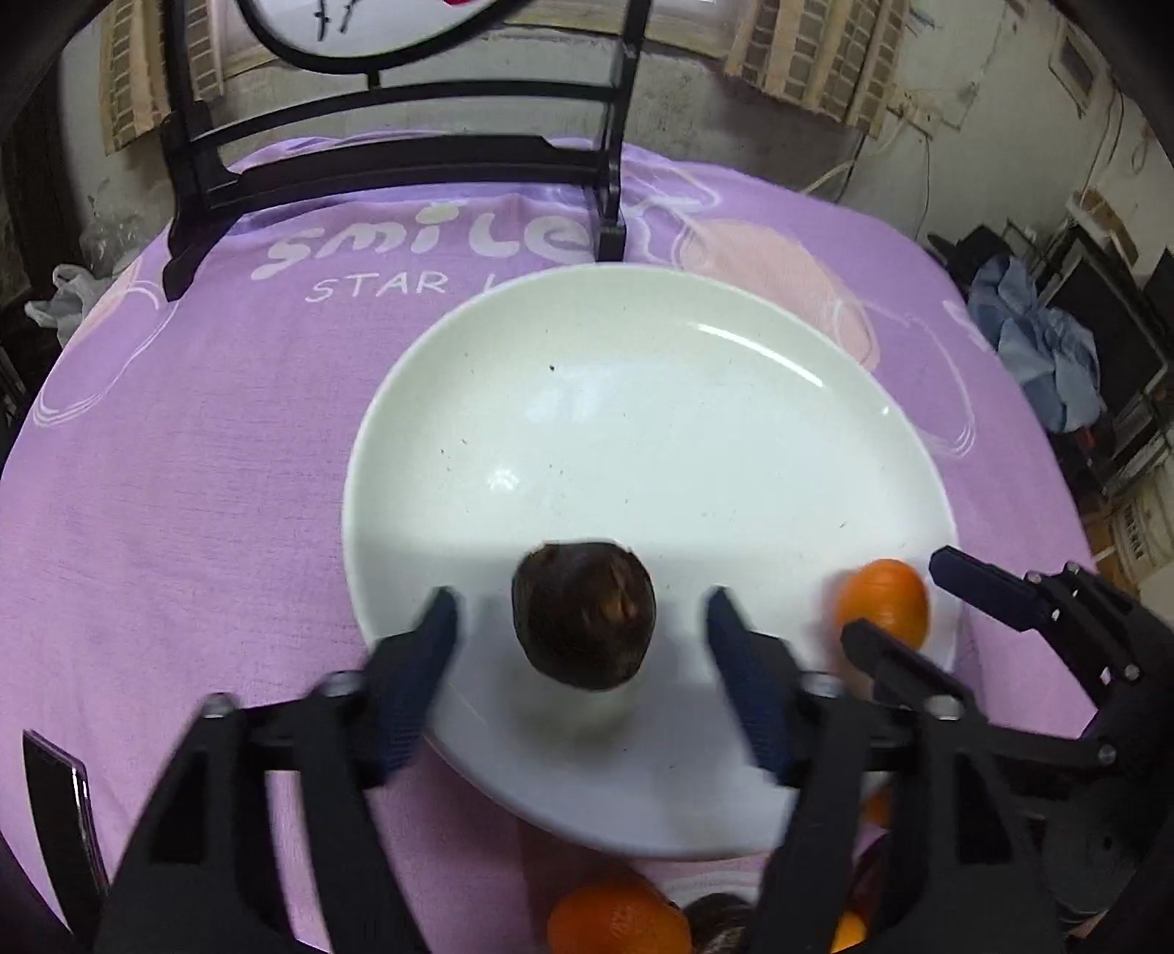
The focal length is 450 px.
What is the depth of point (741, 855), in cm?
8.7
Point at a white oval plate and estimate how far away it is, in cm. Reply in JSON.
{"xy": [662, 412], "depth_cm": 20.0}
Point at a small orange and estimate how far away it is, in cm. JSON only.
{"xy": [886, 591], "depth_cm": 12.9}
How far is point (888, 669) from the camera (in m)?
0.10
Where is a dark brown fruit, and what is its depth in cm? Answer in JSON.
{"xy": [585, 604], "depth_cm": 11.7}
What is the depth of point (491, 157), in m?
0.26
